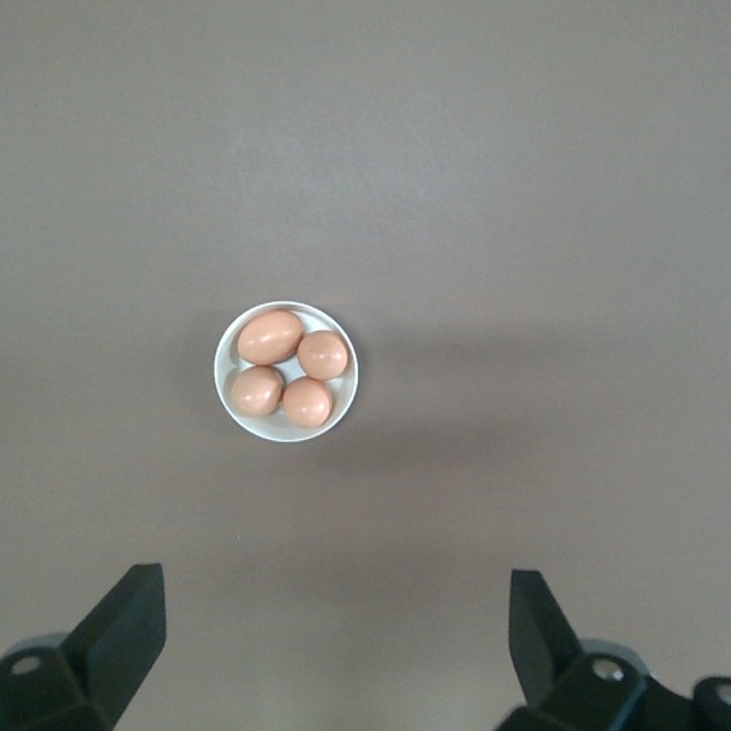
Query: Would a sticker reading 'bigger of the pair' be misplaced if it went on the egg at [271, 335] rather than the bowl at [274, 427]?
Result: yes
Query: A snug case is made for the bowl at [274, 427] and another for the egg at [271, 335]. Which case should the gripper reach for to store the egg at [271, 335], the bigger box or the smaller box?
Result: the smaller box
